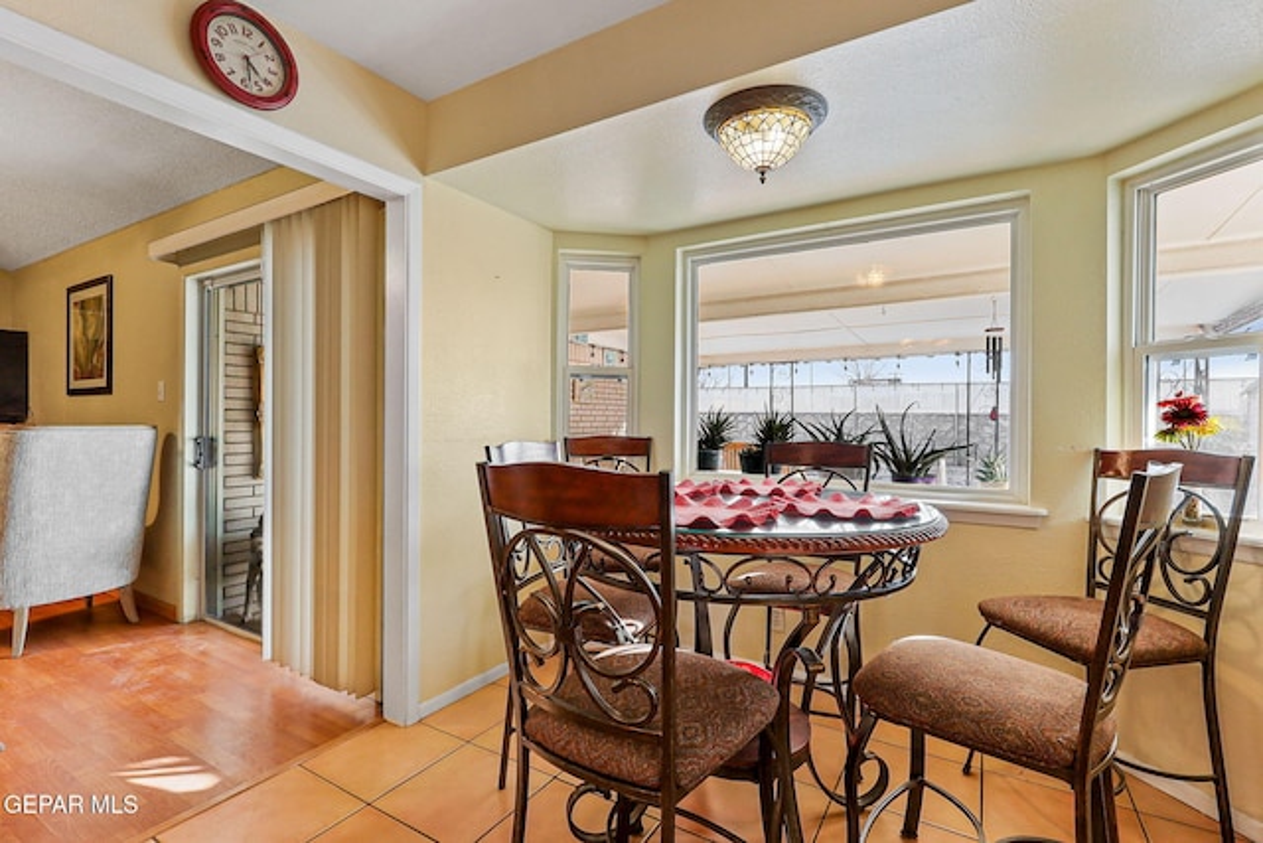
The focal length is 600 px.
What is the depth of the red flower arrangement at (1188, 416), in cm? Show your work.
Opposite edges: (1157, 429), (1221, 429)
Actual size ~ 19.9 cm
Size in pixels = 1221 - 1157 = 64 px
Depth = focal length * actual size / size in pixels = 600 * 19.9 / 64 = 186.6 cm
